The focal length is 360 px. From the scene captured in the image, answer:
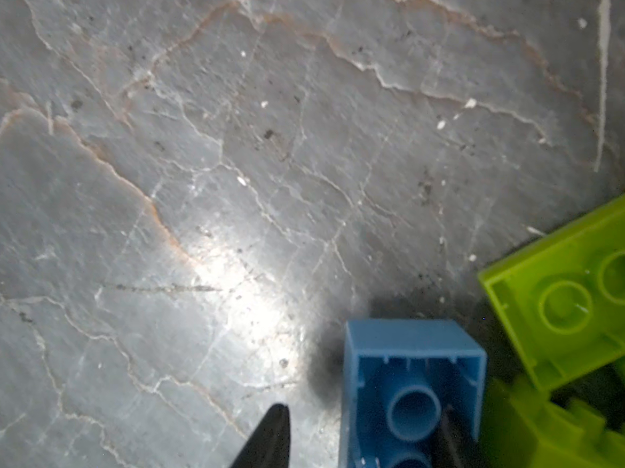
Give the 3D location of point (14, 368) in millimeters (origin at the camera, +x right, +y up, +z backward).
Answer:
(-98, -42, -137)

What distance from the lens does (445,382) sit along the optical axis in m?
0.090

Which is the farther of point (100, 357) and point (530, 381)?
point (100, 357)

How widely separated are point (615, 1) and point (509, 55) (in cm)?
3.0

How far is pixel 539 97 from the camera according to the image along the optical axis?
9.0cm

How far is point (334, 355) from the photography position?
0.369ft

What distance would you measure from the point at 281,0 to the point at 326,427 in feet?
0.397

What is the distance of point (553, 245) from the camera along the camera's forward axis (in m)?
0.081

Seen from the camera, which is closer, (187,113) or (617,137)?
(617,137)

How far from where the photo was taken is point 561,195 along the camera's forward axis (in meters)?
0.091

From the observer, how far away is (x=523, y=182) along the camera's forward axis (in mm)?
93

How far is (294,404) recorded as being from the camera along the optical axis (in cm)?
11.7

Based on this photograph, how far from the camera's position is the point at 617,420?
94 millimetres

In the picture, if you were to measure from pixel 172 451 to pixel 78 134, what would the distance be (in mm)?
100

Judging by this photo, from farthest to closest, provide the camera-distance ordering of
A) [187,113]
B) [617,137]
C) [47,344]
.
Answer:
[47,344]
[187,113]
[617,137]

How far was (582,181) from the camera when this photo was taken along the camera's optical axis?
9.0cm

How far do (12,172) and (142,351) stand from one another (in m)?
0.067

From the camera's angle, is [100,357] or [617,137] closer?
[617,137]

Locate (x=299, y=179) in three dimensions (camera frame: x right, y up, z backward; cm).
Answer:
(-0.3, 1.5, -10.8)

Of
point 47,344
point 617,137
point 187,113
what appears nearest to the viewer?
point 617,137

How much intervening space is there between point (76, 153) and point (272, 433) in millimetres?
99

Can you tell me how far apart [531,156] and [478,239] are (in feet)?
0.086

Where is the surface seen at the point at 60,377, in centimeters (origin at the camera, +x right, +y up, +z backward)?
(-8.1, -4.4, -13.4)
